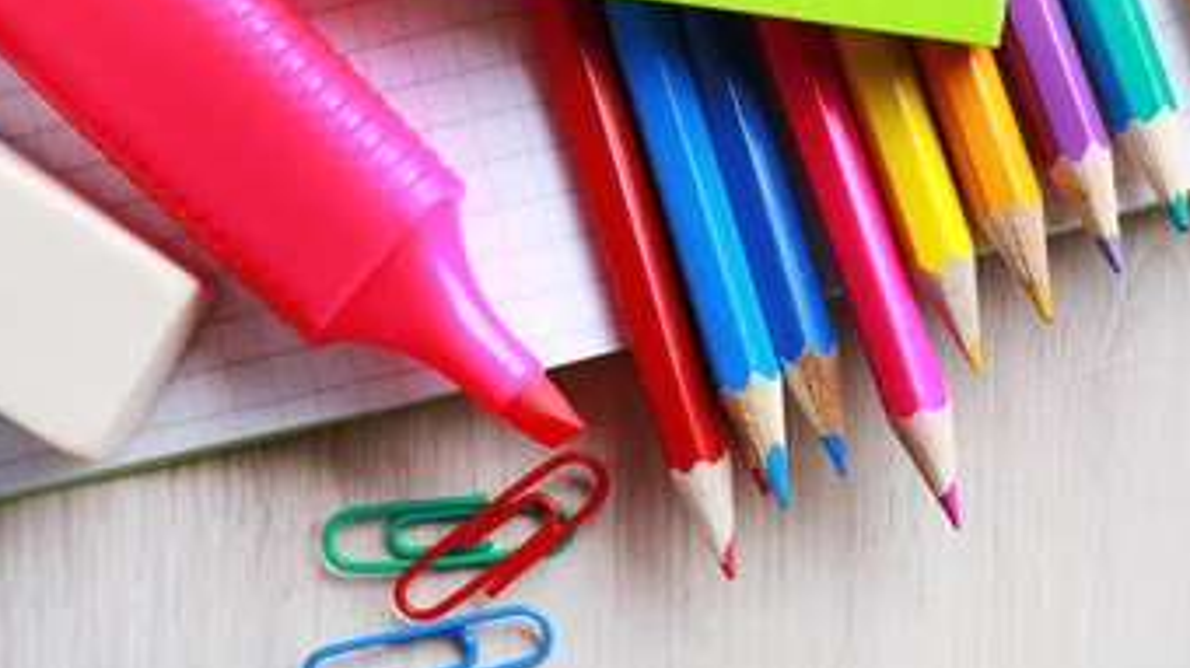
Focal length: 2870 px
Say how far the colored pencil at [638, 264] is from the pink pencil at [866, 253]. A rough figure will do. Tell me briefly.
Best guess: 3 cm.
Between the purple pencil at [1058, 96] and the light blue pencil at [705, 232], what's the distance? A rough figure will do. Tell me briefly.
Estimated: 4 cm.
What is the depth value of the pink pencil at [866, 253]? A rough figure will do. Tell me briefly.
33 cm from the camera.
